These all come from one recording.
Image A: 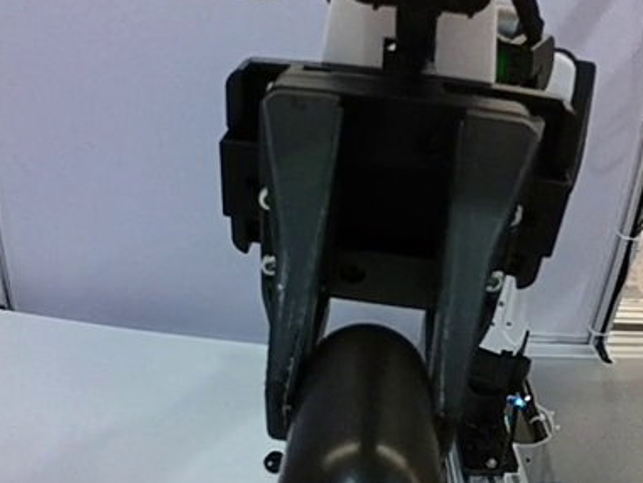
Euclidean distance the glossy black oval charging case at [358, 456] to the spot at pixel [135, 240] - 84.4 cm
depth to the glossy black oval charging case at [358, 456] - 7.3 cm
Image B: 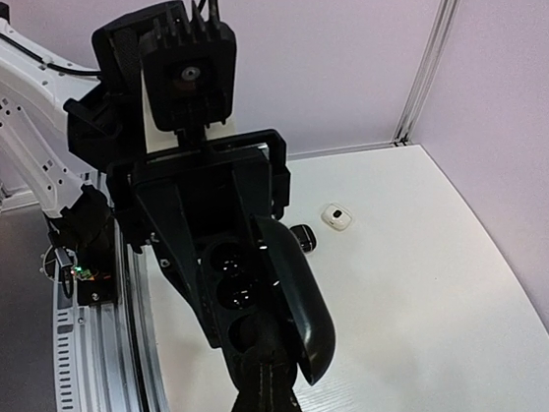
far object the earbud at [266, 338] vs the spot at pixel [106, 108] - the spot at pixel [106, 108]
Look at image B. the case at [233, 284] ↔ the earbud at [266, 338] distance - 2.8 cm
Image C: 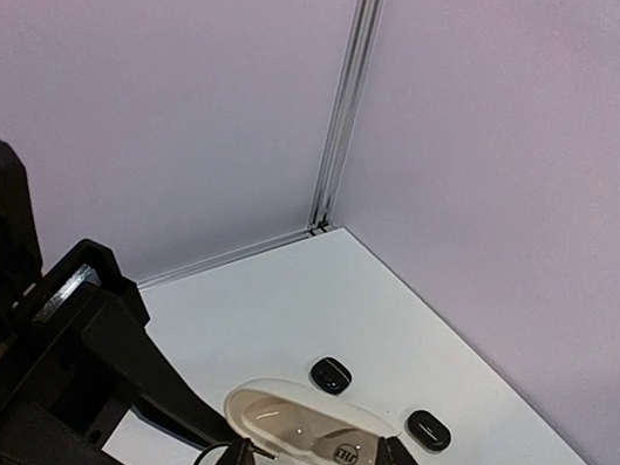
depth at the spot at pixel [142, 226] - 60.4 cm
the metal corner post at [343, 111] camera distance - 70.4 cm
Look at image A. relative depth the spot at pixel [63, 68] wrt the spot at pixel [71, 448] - 15.0 cm
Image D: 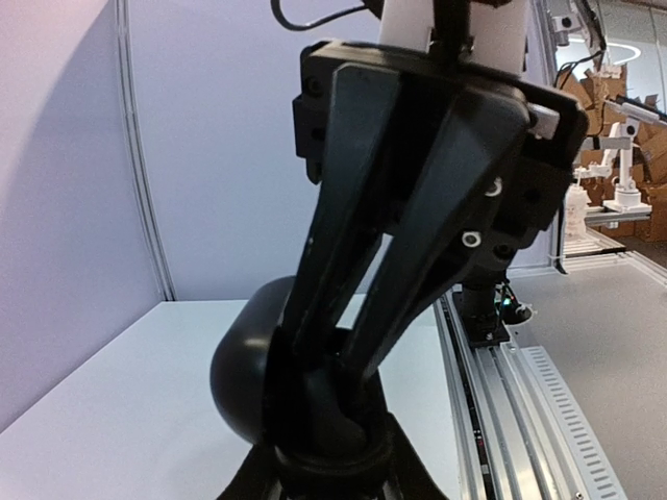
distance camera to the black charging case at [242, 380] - 5.9 cm
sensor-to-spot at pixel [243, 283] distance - 89.1 cm
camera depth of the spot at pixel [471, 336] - 53.0 cm
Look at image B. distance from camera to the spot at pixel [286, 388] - 7.7 cm
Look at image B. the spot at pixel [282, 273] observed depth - 10.6 cm
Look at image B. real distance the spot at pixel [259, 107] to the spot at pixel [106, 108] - 46.4 cm
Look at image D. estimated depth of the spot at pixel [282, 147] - 78.4 cm
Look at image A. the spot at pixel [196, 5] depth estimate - 72.4 cm
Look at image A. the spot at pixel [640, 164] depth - 76.6 cm
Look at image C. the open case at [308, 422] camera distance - 10.9 cm
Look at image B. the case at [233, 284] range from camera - 12.3 cm
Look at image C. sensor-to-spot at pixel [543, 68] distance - 41.5 cm
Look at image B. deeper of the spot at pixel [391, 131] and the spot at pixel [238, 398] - the spot at pixel [391, 131]
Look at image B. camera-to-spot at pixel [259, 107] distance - 68.3 cm
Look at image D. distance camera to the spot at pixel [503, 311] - 58.6 cm
